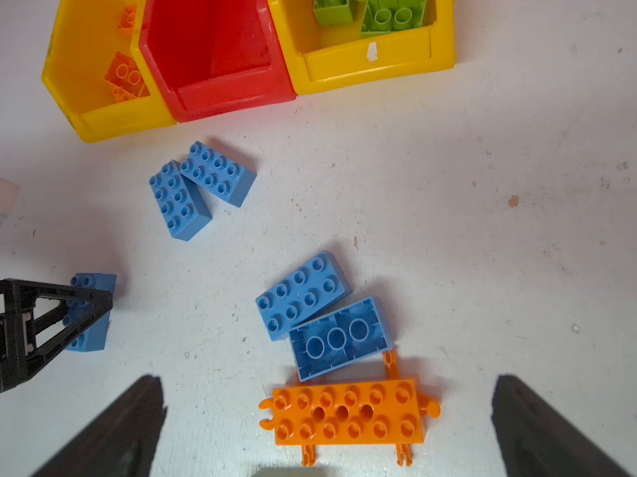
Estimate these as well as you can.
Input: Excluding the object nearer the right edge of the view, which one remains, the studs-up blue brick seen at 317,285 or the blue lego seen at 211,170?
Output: The blue lego.
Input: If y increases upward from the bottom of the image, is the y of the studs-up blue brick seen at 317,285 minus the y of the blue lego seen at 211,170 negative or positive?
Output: Negative.
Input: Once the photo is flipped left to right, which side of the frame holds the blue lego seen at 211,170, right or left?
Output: Right.
